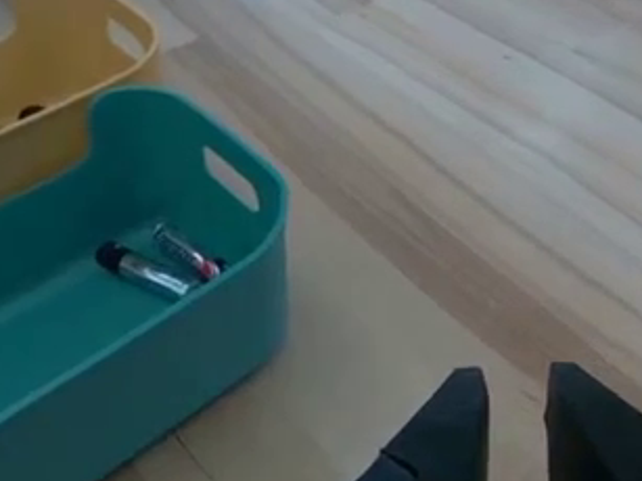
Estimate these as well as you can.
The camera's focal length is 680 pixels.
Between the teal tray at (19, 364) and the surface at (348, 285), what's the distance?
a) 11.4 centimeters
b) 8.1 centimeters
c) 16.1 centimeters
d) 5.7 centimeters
a

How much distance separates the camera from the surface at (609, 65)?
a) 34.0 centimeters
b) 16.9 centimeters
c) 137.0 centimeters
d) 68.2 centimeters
a

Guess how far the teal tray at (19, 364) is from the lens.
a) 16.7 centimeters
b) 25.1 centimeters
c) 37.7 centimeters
b

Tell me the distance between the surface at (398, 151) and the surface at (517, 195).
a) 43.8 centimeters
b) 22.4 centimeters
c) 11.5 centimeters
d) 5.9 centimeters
d

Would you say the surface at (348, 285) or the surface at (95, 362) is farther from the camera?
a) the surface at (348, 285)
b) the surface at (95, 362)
a

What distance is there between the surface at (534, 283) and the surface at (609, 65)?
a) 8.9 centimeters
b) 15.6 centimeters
b

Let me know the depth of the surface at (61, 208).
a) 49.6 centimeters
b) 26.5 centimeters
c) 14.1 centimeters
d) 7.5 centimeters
b

